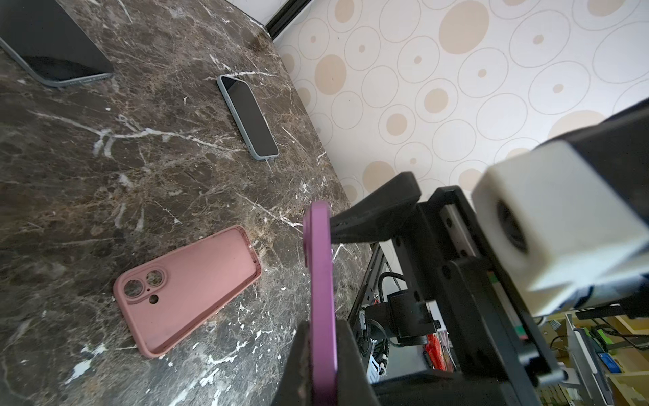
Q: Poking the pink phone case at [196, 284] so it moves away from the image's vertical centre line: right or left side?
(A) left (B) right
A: (B) right
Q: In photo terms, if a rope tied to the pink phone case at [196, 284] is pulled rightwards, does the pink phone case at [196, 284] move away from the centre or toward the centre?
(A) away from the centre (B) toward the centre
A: (B) toward the centre
